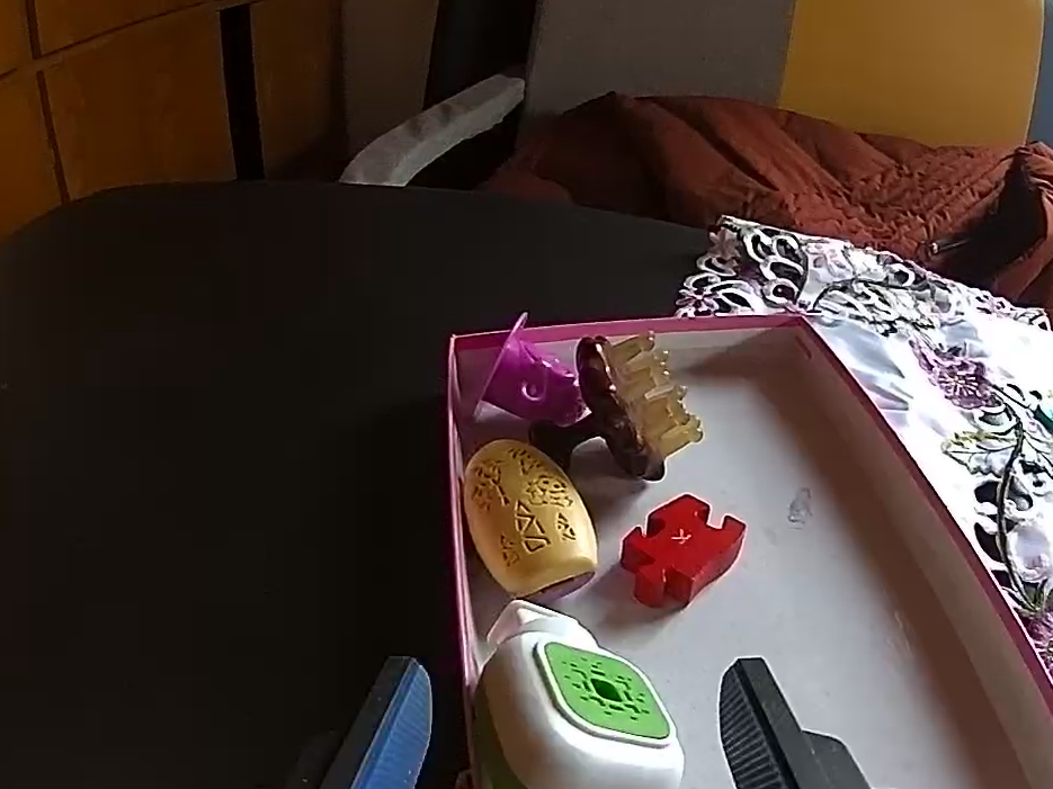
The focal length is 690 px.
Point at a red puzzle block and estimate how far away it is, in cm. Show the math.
Pixel: (683, 547)
Endpoints: (649, 513), (709, 584)
Span in the image = sqrt((709 - 649)^2 + (584 - 513)^2) = 93 px
Real span: about 3.6 cm
Depth = focal length * real span / span in the image = 690 * 3.6 / 93 = 26.7 cm
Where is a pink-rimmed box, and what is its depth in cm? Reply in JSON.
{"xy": [890, 584], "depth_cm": 25.9}
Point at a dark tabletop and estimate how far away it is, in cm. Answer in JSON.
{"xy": [137, 435], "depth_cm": 31.1}
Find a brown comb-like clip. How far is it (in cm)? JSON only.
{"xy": [628, 404], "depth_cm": 26.4}
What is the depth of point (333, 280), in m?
0.424
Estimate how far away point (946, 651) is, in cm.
23.6
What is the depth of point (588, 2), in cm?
83.8
